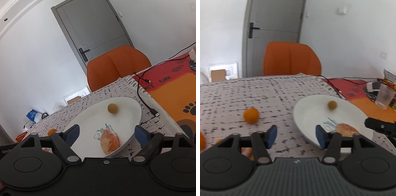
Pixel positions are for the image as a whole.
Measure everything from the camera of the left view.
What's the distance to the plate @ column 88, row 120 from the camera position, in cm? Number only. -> 30.8
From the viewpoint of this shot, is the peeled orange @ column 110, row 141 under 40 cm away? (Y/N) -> Y
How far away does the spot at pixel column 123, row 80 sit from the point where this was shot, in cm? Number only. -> 50.0
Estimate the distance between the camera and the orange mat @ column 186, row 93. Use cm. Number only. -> 21.9
